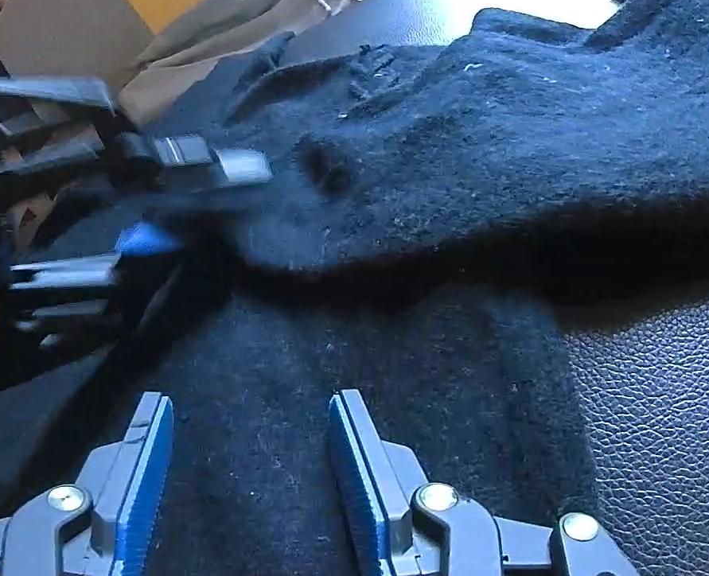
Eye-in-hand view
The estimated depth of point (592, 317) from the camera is 12 centimetres.
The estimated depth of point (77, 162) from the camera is 13 centimetres.
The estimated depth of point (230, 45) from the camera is 71 centimetres.
